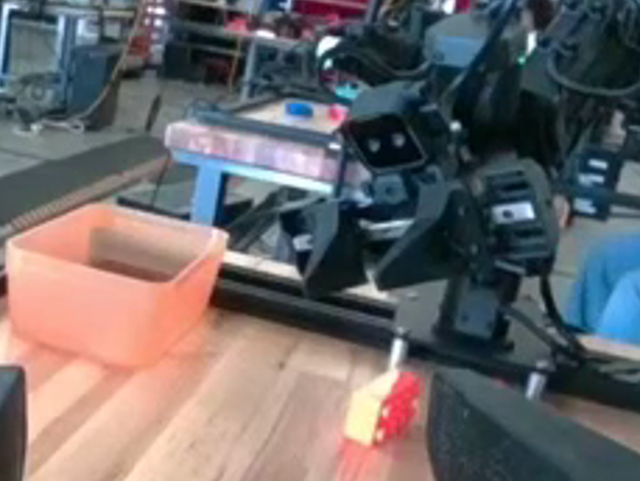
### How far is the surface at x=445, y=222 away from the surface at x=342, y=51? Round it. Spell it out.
Fifteen centimetres

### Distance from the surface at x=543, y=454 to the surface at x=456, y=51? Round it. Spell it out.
Fifty-four centimetres

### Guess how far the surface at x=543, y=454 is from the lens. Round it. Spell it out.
Nine centimetres

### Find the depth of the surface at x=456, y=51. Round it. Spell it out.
Sixty-one centimetres

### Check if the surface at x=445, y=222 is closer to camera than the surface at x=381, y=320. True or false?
True

